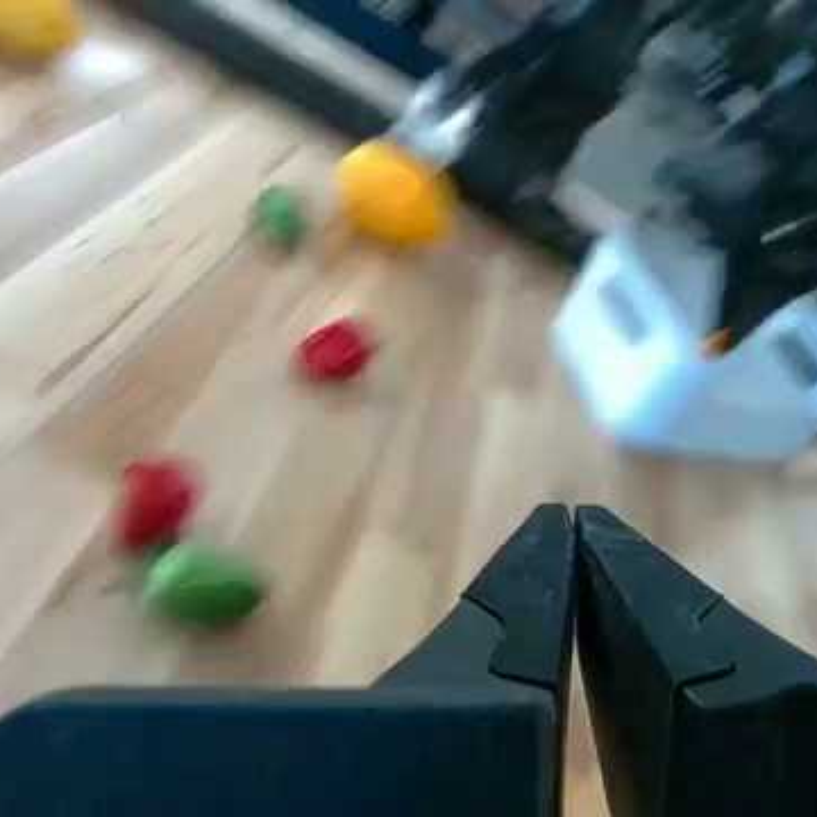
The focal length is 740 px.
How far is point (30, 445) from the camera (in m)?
0.261
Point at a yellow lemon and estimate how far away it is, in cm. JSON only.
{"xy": [398, 194], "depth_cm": 45.8}
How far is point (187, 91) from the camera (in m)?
0.495
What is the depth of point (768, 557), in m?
0.458
